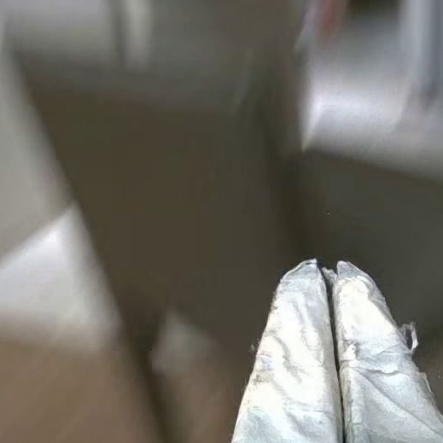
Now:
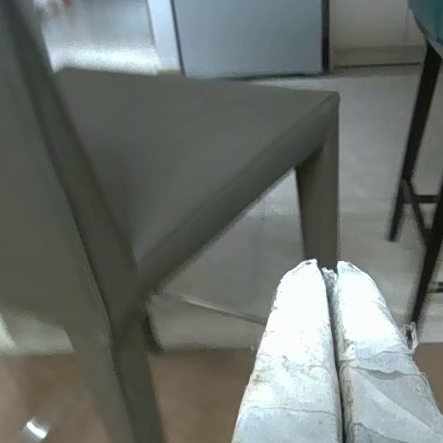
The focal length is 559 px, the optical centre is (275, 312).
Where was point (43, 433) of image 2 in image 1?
out of view
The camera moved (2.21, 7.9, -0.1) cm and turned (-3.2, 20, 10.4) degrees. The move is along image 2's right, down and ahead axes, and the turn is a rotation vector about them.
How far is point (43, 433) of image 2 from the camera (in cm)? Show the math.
Match in image 1: out of view, so can't triangulate
Depth ≈ 98.6 cm
